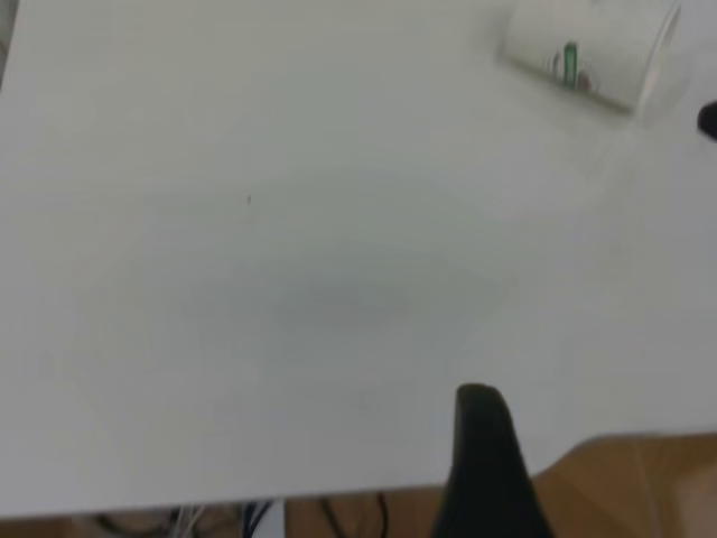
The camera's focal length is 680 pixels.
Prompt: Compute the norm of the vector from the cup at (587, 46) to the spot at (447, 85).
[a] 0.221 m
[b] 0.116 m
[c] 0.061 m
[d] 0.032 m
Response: b

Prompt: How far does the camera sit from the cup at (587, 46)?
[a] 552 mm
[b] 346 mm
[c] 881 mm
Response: a

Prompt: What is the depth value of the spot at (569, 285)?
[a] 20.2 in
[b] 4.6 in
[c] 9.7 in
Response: a

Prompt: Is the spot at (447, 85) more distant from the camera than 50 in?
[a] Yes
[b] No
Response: b

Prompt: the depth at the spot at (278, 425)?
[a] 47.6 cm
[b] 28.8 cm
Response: a

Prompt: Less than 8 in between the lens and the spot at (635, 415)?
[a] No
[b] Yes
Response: a

